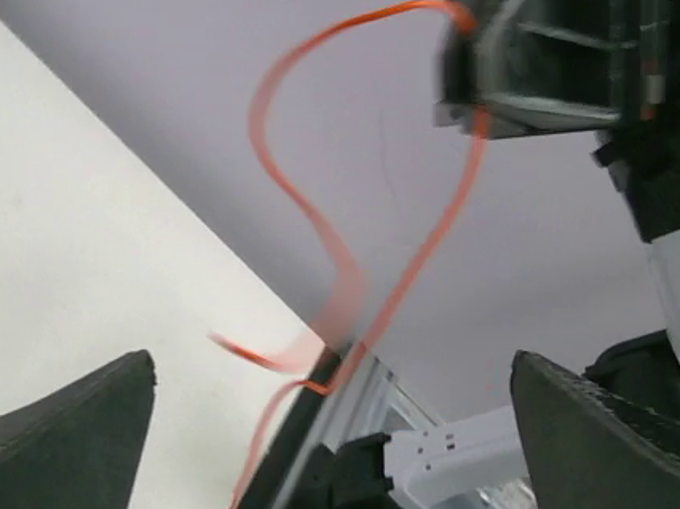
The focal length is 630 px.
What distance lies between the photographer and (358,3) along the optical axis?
0.715m

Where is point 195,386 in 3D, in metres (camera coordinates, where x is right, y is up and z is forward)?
(-0.155, -0.142, 0.661)

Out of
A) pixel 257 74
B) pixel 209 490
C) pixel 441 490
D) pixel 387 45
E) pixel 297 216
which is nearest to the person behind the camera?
pixel 441 490

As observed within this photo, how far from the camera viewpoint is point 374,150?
78.3cm

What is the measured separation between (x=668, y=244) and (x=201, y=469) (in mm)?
464

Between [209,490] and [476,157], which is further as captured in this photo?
[476,157]

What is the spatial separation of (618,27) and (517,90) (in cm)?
6.2

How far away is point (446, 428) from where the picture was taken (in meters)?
0.561

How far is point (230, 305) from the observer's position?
771mm

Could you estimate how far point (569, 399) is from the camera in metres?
0.114

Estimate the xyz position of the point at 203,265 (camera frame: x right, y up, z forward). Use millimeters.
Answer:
(-170, -14, 779)

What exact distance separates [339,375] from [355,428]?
0.077 metres

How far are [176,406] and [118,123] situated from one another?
1.426 ft

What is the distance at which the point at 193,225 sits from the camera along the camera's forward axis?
81.0 centimetres

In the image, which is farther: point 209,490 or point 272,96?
point 272,96

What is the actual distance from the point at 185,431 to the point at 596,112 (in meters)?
0.532

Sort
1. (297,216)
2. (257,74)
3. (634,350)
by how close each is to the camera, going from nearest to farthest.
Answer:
1. (634,350)
2. (257,74)
3. (297,216)

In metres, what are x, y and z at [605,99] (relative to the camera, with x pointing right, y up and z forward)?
(0.084, 0.049, 0.201)

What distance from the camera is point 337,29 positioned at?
2.376ft

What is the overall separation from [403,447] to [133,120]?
57.5cm

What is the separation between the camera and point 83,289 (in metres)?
0.634

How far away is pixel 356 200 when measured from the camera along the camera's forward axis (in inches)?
32.24
